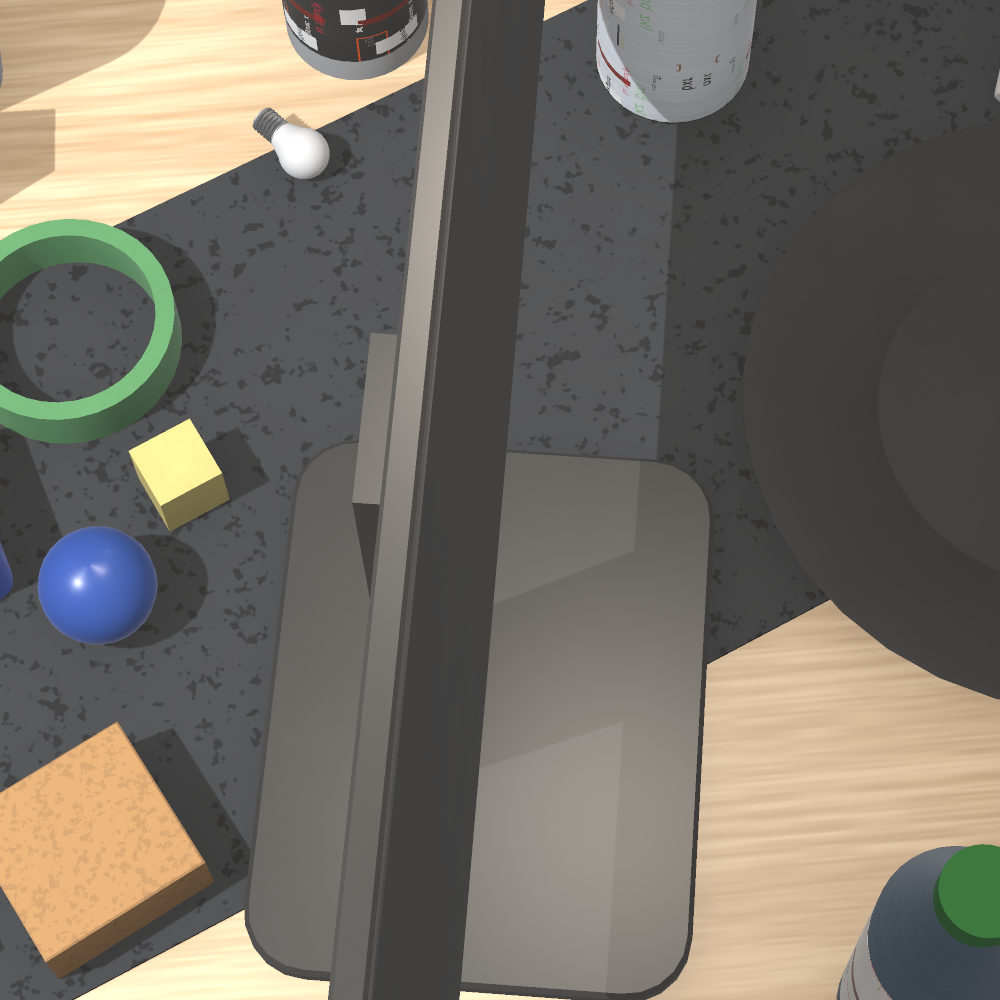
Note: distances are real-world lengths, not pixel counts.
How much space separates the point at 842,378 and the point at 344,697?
24.2 cm

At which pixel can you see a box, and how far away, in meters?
(93, 851), 0.988 meters

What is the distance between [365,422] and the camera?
77.9 cm

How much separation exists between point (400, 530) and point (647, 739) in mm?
471

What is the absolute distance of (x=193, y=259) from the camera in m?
1.117

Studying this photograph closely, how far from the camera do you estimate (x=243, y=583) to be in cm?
106.0

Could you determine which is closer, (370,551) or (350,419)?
(370,551)

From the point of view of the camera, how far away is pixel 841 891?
3.313 feet

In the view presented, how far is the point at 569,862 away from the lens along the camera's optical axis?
1.004 m

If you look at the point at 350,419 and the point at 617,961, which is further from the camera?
the point at 350,419

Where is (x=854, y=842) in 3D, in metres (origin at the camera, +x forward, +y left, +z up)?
(1.017, -0.136, -0.132)

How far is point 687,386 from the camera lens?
1.090 m

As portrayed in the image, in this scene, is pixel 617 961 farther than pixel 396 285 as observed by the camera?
No

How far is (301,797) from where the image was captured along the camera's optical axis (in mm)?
1016

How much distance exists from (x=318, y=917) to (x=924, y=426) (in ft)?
1.036

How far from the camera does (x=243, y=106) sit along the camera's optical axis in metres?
1.146

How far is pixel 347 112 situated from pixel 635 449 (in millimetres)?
201

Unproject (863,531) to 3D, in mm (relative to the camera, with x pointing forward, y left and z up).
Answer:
(1052, -145, -13)
